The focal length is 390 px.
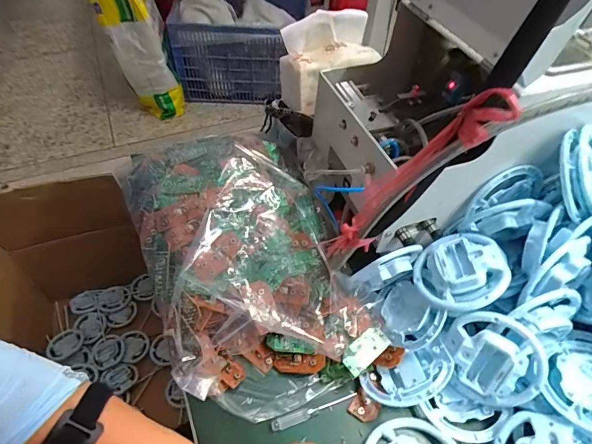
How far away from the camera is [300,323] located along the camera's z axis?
45.1cm

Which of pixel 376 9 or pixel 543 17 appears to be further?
pixel 376 9

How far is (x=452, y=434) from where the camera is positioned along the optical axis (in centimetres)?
41.3

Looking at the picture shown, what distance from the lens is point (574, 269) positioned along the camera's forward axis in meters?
0.402

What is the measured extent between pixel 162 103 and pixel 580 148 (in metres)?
1.743

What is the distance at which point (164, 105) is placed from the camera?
6.019ft

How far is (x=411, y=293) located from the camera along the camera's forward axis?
48.0 centimetres

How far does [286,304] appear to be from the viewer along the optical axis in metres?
0.454

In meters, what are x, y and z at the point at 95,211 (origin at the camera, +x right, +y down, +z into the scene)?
(-0.556, -0.029, 1.076)

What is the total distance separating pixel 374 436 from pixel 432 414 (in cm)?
6.8

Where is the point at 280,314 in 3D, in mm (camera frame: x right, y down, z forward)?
(-19, 108, 450)

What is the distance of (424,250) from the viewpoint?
19.32 inches

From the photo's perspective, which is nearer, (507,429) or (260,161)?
(507,429)

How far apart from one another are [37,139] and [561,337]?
2017 millimetres

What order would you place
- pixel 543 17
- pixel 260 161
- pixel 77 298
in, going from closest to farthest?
1. pixel 543 17
2. pixel 260 161
3. pixel 77 298

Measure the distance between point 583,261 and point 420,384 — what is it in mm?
216

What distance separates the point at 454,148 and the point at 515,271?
311mm

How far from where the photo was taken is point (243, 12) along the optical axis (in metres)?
2.083

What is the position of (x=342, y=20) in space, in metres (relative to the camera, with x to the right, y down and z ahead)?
(0.072, -0.310, 0.596)

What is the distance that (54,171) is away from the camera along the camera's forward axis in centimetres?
169.4

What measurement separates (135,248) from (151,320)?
23.9 centimetres

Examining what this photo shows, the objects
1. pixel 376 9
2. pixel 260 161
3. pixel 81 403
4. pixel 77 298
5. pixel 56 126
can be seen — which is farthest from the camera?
pixel 56 126

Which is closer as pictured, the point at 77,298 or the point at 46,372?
the point at 46,372
